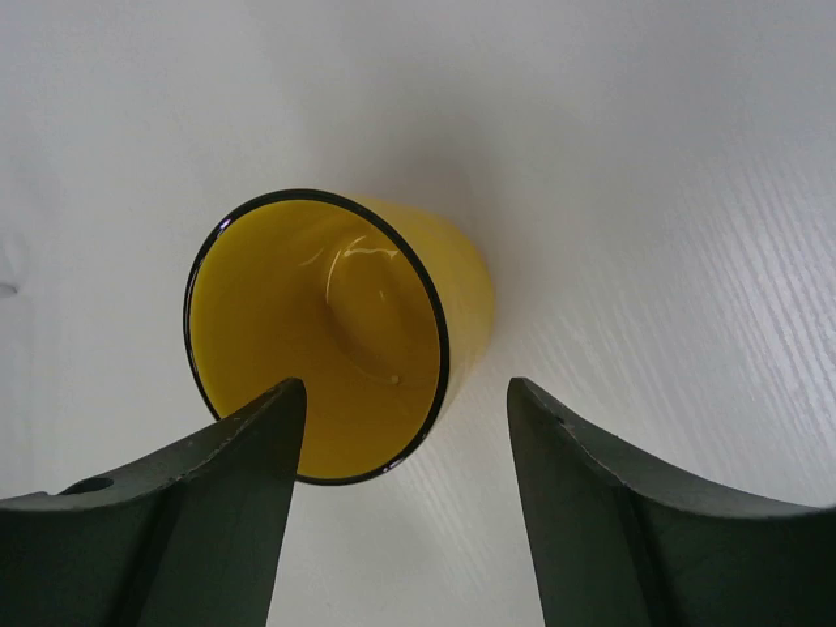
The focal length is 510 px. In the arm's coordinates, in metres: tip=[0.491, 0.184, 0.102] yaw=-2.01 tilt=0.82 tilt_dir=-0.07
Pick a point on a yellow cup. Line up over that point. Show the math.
Yellow cup: pixel (361, 299)
Spot straight below the gripper: (471, 344)
Offset right in the image ≈ -0.048 m
Offset up in the image ≈ 0.018 m
Image right, in the arm's axes = (cos(yaw), sin(yaw)) = (cos(-2.01), sin(-2.01)) = (-0.425, -0.905)
Image up, in the arm's axes = (-sin(yaw), cos(yaw)) = (0.905, -0.425)
Move = offset right × image right + offset up × image up = -0.048 × (-0.425, -0.905) + 0.018 × (0.905, -0.425) = (0.037, 0.036) m
New position = tip + move = (0.491, 0.184) + (0.037, 0.036) = (0.528, 0.220) m
Distance to move = √(0.037² + 0.036²) = 0.052 m
Lined up before moving (within 0.02 m)? 0.052 ≥ 0.02, so no
